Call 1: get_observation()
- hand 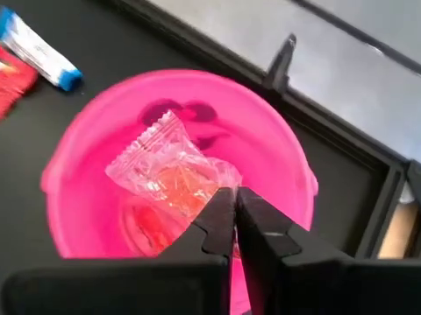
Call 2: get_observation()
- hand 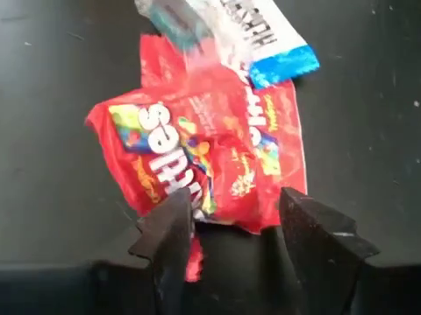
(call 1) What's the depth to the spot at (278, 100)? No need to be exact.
31 centimeters.
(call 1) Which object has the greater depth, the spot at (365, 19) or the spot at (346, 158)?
The spot at (365, 19).
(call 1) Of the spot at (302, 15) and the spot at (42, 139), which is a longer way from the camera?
The spot at (302, 15).
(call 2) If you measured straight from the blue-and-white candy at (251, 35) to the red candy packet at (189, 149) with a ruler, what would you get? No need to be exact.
7 centimeters.
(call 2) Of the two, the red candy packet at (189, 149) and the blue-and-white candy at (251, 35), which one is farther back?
The blue-and-white candy.
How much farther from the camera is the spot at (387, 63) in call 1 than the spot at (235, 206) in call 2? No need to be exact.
140 centimeters.
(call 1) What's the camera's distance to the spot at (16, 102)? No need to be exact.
28 centimeters.
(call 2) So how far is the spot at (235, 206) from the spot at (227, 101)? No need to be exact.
4 centimeters.
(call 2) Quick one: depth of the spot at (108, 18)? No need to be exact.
15 centimeters.
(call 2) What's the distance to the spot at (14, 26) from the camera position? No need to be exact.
15 centimeters.
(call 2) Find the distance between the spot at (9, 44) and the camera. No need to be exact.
14 centimeters.
